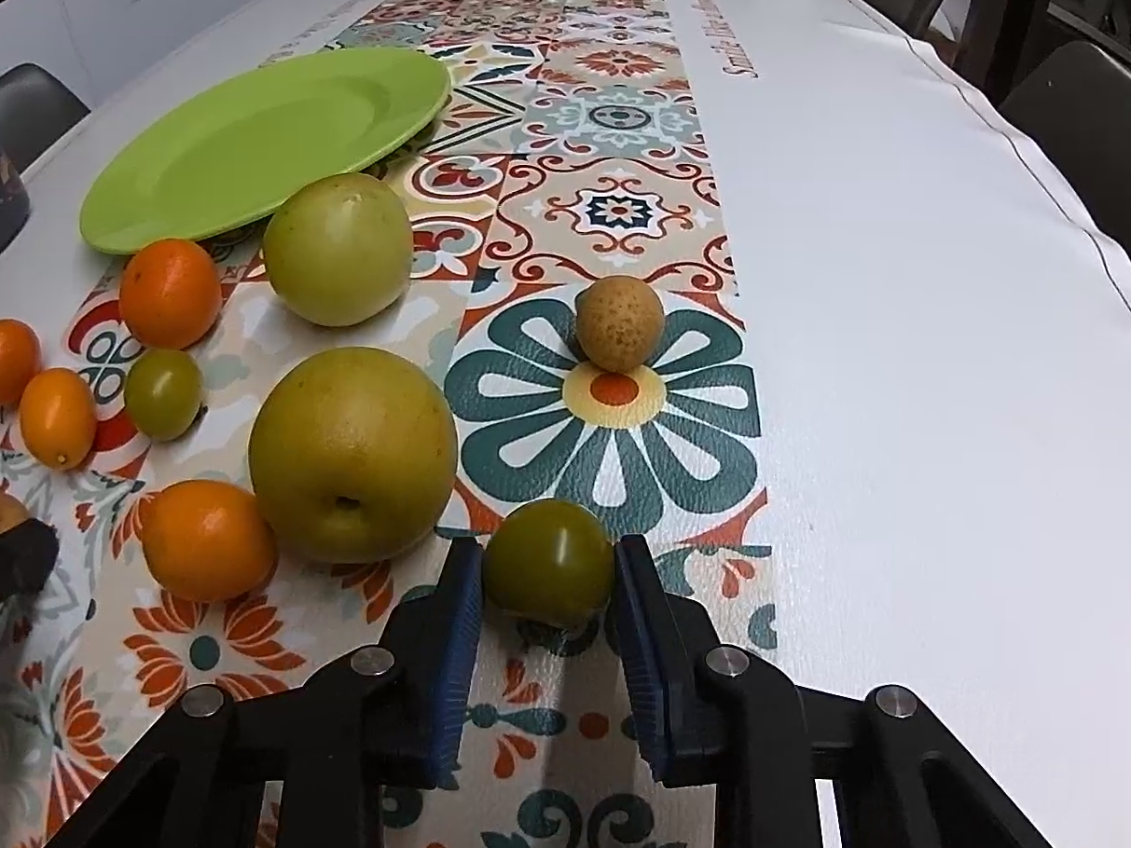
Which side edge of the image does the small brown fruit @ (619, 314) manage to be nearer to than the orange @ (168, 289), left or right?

right

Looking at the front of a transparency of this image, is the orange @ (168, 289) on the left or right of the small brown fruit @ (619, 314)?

left

